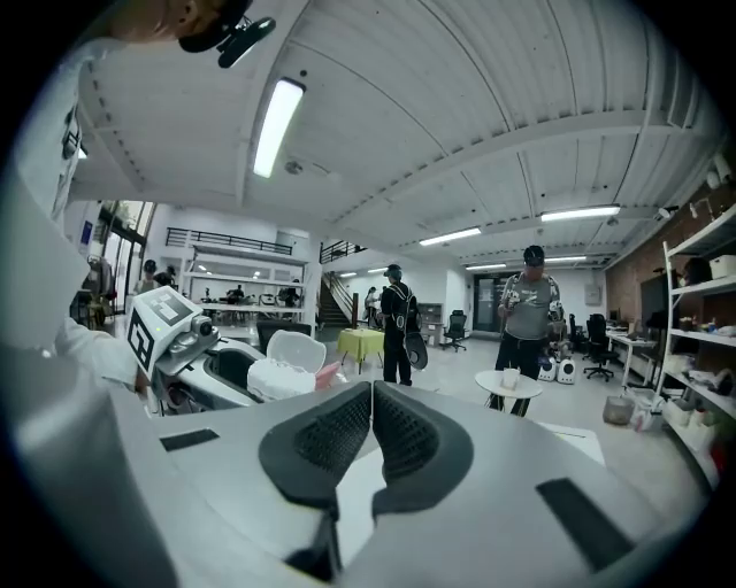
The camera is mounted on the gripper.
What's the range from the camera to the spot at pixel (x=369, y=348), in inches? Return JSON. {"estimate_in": 124.9}
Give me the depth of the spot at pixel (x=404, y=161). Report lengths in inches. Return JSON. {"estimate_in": 75.6}
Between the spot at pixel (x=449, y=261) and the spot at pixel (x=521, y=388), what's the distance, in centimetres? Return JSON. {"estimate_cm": 477.5}
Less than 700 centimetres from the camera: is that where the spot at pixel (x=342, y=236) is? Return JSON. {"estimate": true}
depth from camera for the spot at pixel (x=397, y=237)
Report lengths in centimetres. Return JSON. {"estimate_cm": 455.1}
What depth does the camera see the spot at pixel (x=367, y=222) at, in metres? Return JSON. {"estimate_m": 3.814}
